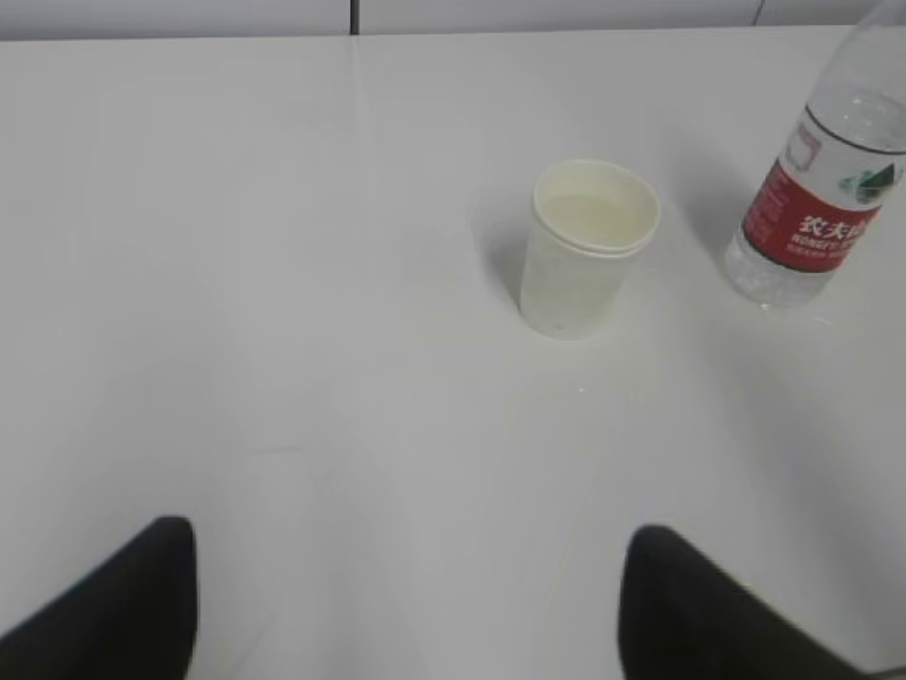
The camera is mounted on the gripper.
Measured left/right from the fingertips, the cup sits 10.2 cm to the right.
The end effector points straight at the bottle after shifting 22.4 cm to the right and 2.5 cm up.
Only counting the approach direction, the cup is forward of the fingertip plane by 33.1 cm.
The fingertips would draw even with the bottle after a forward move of 31.8 cm.
